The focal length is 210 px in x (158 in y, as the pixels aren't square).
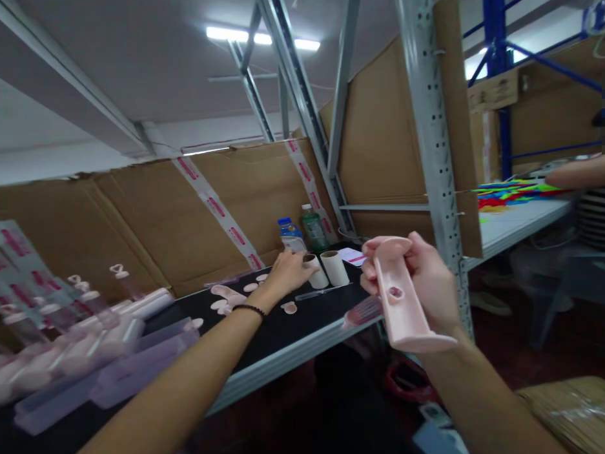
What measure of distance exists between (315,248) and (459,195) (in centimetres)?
43.5

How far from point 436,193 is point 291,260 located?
0.34 m

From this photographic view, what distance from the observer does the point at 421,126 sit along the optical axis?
39.0 centimetres

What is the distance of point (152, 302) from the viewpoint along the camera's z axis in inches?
21.22

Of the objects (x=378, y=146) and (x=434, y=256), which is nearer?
(x=434, y=256)

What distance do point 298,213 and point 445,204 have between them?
43.6 cm

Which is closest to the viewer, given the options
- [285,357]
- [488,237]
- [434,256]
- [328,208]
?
[434,256]

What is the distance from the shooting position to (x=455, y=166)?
41.9cm

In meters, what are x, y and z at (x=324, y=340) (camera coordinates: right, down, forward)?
(0.035, 0.250, 0.344)

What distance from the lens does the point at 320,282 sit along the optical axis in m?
0.47

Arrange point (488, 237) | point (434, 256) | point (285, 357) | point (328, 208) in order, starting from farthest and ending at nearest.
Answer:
1. point (328, 208)
2. point (488, 237)
3. point (285, 357)
4. point (434, 256)

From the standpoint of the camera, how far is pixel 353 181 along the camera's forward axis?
2.317 feet

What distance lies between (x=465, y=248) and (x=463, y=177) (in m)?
0.20

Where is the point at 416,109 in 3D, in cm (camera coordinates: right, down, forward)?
(20.3, -27.8, 38.8)

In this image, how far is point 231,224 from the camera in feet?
2.19

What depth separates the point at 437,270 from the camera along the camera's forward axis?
18.9 centimetres

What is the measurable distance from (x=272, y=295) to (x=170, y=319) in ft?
1.50

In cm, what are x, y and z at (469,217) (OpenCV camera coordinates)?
(34.4, -2.6, 44.2)

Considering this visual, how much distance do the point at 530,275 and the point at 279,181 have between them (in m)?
1.19

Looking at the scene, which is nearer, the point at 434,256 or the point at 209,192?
the point at 434,256

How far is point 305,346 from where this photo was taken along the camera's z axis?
331mm

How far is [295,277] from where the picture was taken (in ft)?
1.21

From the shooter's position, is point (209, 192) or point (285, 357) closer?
point (285, 357)
